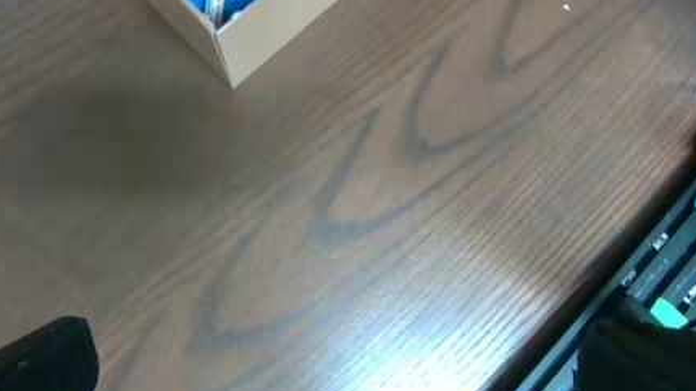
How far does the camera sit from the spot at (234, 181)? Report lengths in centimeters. Approximately 38.9 cm
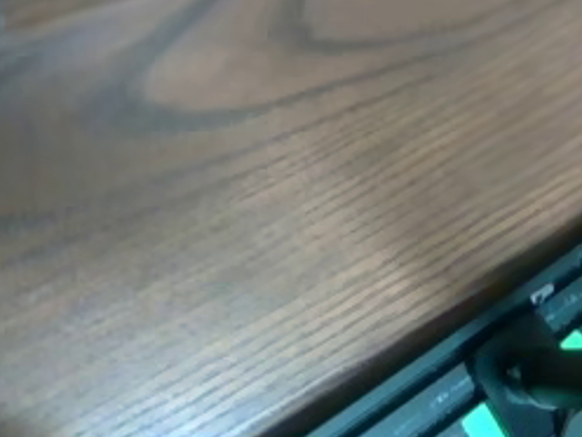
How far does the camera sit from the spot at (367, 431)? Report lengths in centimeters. Approximately 33.5 cm
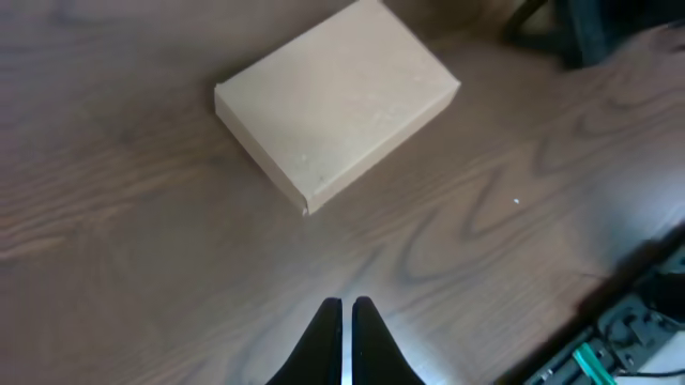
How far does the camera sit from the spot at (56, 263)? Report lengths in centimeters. Approximately 34.9 cm
